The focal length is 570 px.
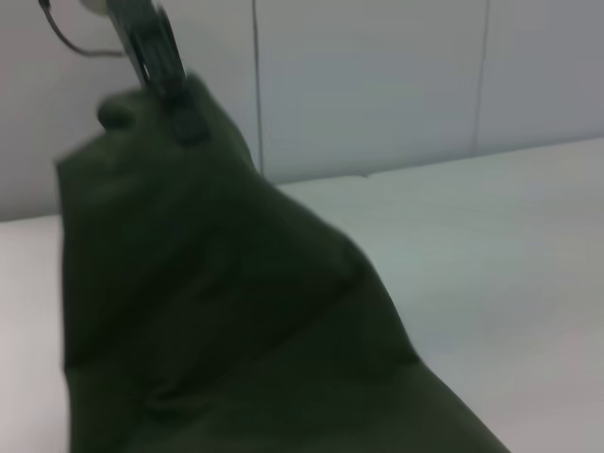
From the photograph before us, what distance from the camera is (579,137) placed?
1.066 meters

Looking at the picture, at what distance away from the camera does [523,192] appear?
2.552 feet

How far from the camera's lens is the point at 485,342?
42.5cm

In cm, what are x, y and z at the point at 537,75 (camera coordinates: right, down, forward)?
(39.2, -26.0, 98.4)

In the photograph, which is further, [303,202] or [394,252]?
[303,202]

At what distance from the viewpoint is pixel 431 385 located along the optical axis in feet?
1.225

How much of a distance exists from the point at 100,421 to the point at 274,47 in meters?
0.594

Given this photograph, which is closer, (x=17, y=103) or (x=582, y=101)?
(x=17, y=103)

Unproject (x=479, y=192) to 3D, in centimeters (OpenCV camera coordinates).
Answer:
(23.7, -5.0, 78.9)

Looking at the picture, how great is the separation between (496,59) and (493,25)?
0.180ft

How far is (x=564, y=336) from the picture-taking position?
16.89 inches

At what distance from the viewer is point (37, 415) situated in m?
0.360

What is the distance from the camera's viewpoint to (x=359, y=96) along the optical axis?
2.877 feet

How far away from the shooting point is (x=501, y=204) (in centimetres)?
73.2

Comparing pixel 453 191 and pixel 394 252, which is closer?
pixel 394 252

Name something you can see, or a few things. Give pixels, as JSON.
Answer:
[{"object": "raised cloth", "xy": [218, 312]}]

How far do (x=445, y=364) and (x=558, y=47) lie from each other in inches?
30.58

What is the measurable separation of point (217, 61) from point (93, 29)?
159mm
